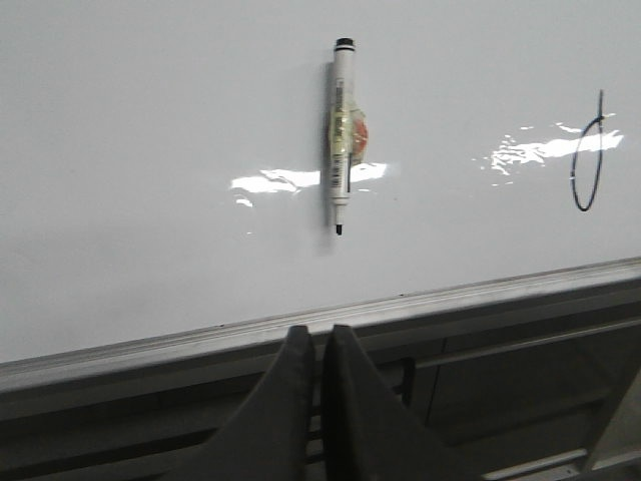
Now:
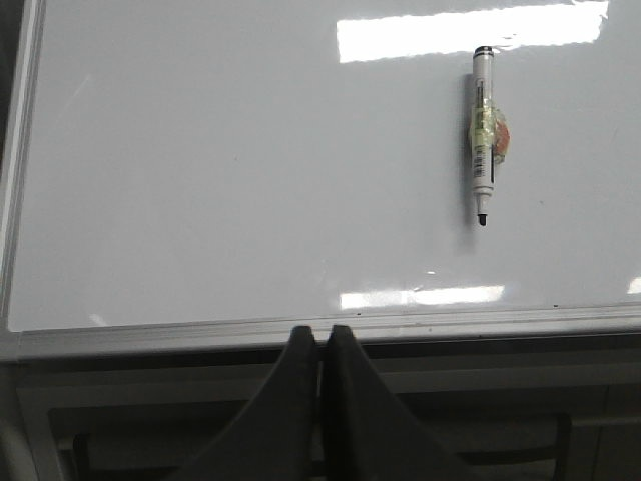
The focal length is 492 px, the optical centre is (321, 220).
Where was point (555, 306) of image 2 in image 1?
[401, 295]
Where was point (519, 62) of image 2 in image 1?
[380, 48]
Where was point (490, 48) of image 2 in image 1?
[351, 41]
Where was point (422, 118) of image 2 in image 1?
[281, 114]
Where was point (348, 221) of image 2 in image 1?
[207, 232]
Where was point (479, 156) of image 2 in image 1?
[336, 166]
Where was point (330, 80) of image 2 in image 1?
[176, 68]
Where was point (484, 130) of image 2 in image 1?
[342, 138]
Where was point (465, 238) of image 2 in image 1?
[324, 240]
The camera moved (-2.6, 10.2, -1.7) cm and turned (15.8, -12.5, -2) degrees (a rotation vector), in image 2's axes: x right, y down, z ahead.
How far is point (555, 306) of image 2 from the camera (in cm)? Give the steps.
Same point in image 1: (401, 295)
Lens distortion: small
Without the rotation = (401, 295) rotated by (-15.8, 12.5, 2) degrees = (525, 460)
Shift in y = 460 − 306 = 154 px
Pixels from centre = 460 − 220 = 240 px
Depth = (focal length × move down − pixels from centre × move ahead) ÷ shift = (492 × 10.2 − 240 × (-1.7)) ÷ 154 = (5018.4 − (-408)) ÷ 154 = 5426.4 ÷ 154 = 35.2 cm
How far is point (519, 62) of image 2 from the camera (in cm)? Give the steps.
Same point in image 1: (380, 48)
Lens distortion: small
Without the rotation = (380, 48) rotated by (-15.8, 12.5, 2) degrees = (491, 190)
Shift in y = 190 − 62 = 128 px
Pixels from centre = 190 − 220 = -30 px
Depth = (focal length × move down − pixels from centre × move ahead) ÷ shift = (492 × 10.2 − (-30) × (-1.7)) ÷ 128 = (5018.4 − 51) ÷ 128 = 4967.4 ÷ 128 = 38.8 cm
